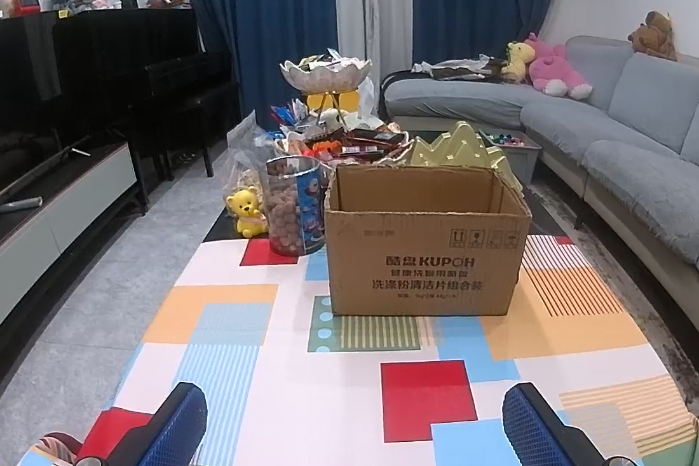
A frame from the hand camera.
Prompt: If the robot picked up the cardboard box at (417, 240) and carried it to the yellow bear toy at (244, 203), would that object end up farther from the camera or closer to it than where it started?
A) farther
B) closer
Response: A)

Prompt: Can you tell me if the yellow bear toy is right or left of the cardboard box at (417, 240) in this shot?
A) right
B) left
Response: B)

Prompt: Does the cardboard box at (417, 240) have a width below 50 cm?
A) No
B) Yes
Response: B)

